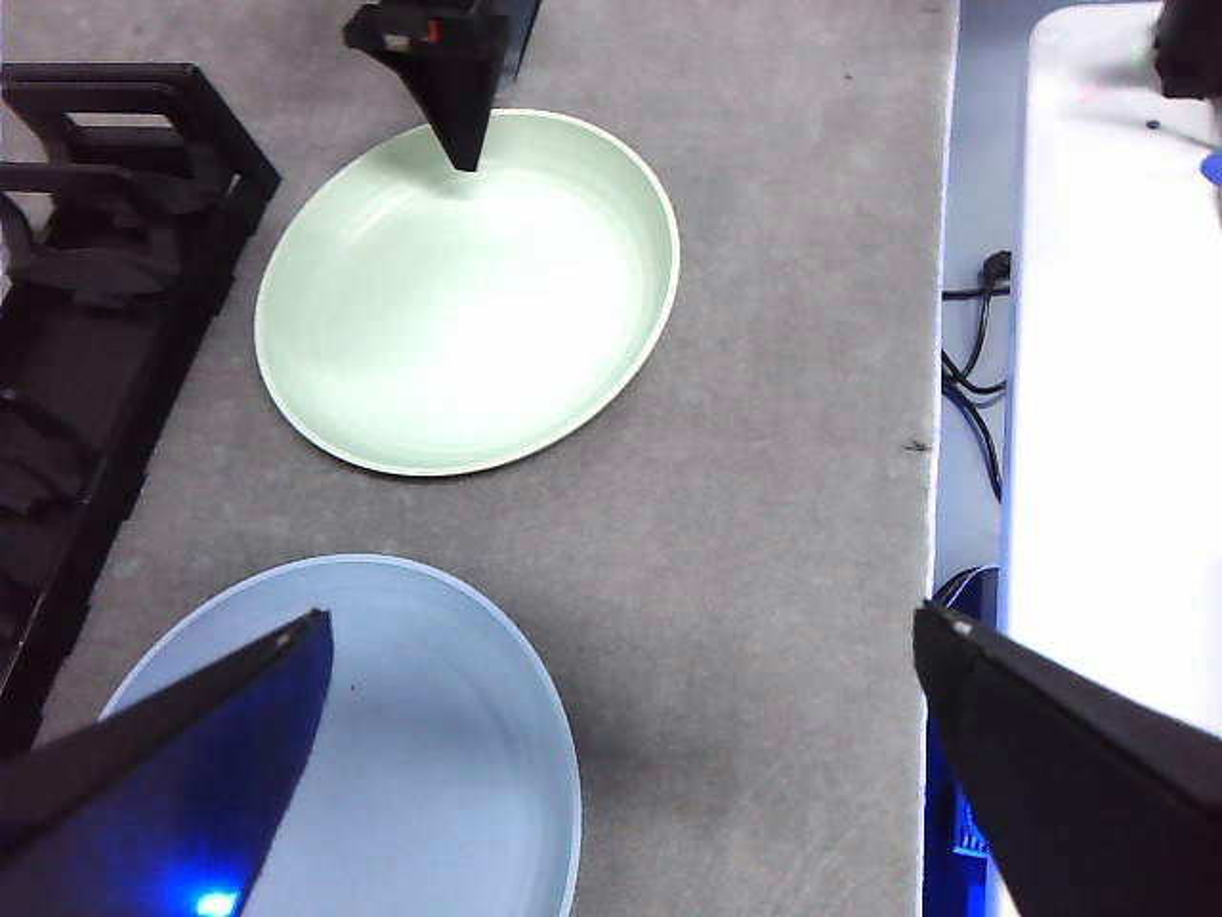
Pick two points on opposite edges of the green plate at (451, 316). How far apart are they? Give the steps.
Physical span ≈ 20.0 cm
Opposite edges: (255, 339), (678, 250)
Span in the image = √((678 - 255)² + (339 - 250)²) = 432 px
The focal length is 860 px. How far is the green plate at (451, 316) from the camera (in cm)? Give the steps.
Depth = focal length × physical span / span in the image = 860 × 20.0 / 432 = 39.8 cm
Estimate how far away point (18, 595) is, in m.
0.36
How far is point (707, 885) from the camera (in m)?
0.30
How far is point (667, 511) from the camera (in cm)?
36.0
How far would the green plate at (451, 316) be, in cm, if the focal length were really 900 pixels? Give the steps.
Depth = focal length × physical span / span in the image = 900 × 20.0 / 432 = 41.7 cm
